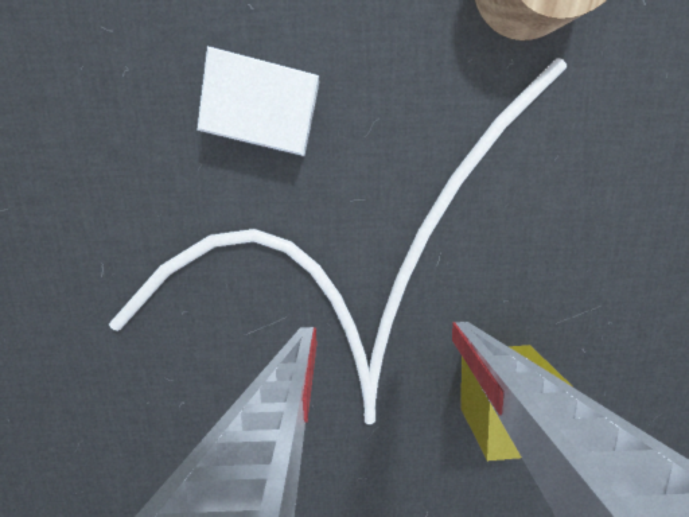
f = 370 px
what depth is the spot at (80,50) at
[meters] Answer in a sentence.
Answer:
Measured from the camera, the spot at (80,50) is 0.148 m away.
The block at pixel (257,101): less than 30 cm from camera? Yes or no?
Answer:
Yes
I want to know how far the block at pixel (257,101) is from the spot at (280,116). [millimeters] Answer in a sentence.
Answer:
Taking depth into account, the block at pixel (257,101) and the spot at (280,116) are 10 mm apart.
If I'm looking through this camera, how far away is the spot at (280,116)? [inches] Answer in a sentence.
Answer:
From the lens, the spot at (280,116) is about 5.7 in away.
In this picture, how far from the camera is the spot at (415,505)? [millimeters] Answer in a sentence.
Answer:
Looking through the camera, the spot at (415,505) is about 219 mm away.
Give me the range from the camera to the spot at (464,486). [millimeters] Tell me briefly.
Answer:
The spot at (464,486) sits 217 mm from the camera.
